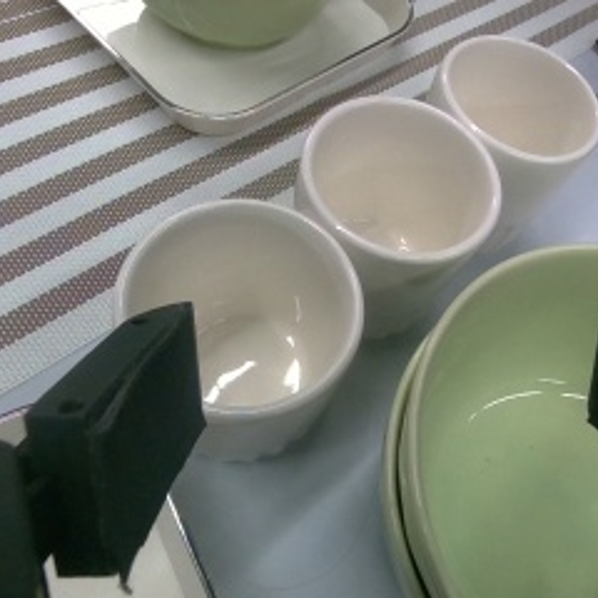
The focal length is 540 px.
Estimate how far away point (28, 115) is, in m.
0.229
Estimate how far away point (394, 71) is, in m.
0.285
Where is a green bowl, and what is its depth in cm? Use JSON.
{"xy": [536, 522], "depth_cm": 16.9}
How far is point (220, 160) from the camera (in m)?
0.238
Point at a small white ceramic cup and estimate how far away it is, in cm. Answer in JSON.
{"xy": [397, 180], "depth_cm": 20.6}
